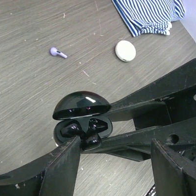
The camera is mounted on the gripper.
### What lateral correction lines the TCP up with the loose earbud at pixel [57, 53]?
left: 113 mm

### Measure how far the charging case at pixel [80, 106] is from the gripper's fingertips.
~37 mm

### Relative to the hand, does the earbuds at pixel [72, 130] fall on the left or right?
left

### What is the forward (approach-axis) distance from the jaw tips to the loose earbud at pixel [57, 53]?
~249 mm

